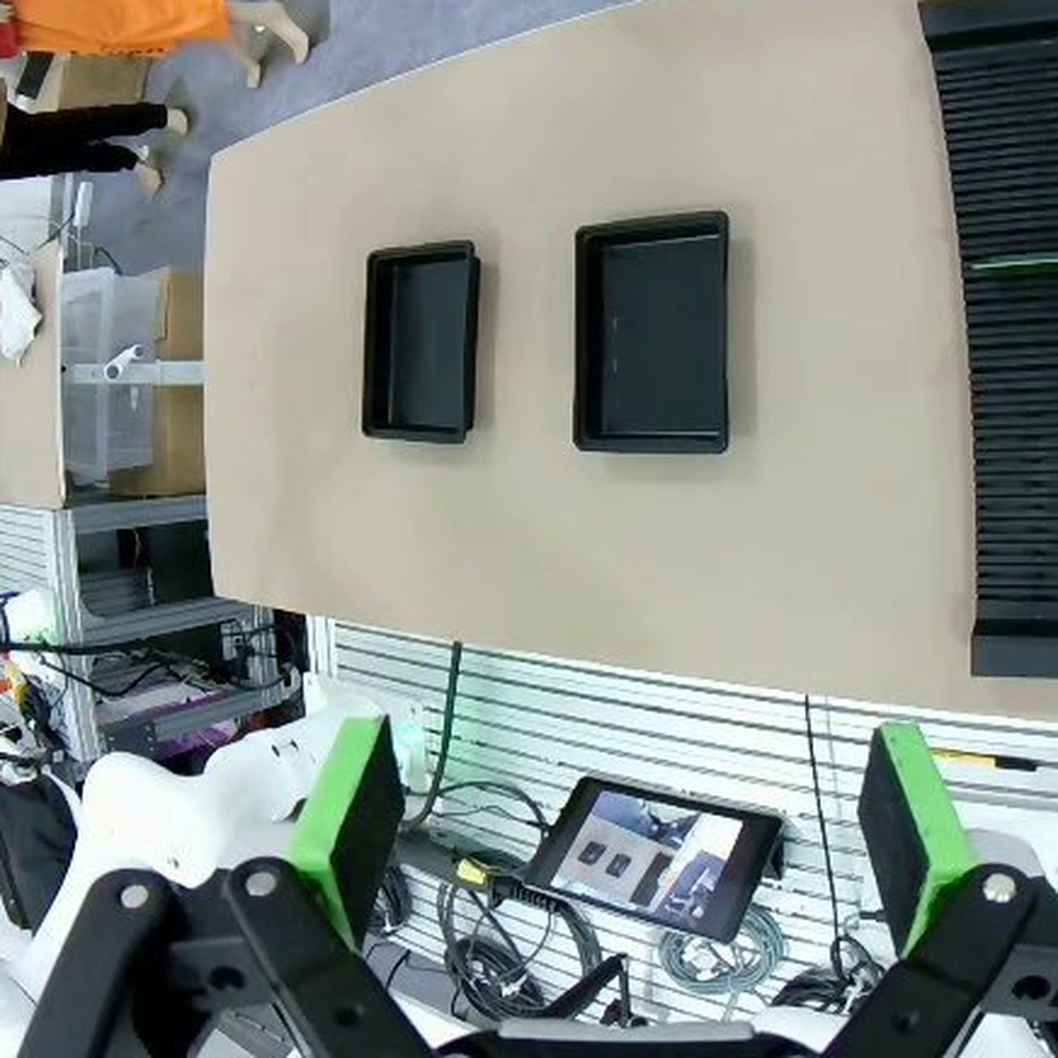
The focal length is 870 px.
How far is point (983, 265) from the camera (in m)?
0.556
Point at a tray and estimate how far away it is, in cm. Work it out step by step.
Location: (649, 275)
Edge pixels: (576, 332), (726, 332)
Apparent size = 726 - 576 = 150 px
Physical size ~ 12.8 cm
Distance = focal length * physical size / apparent size = 870 * 12.8 / 150 = 74.2 cm
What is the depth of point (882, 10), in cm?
58.7
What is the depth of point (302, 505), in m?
0.964
